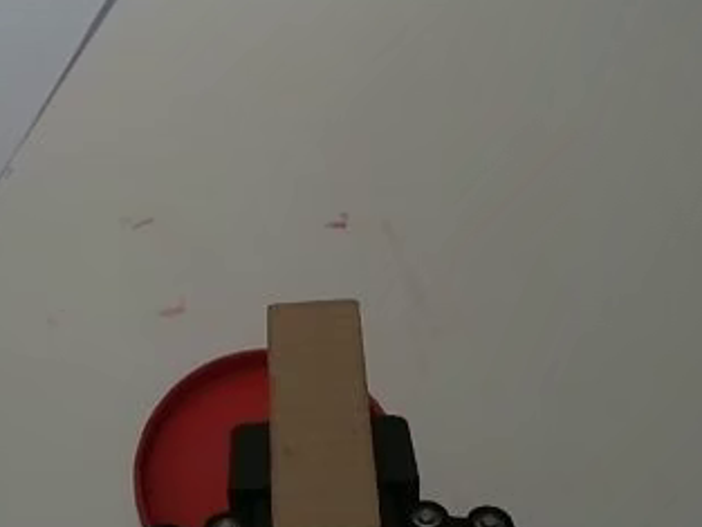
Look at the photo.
**Question:** Pixel (162, 436) closer than the stamp at pixel (319, 438)?
**Answer:** no

**Question:** depth check: pixel (333, 440) vs pixel (81, 373), which is farther
**Answer:** pixel (81, 373)

**Question:** How far is it from pixel (162, 436) over to the stamp at pixel (319, 438) in mm? Digits only.
**Answer:** 70

**Question:** Determine whether pixel (664, 182) is located at a distance greater than 700 mm from the camera.
**Answer:** no

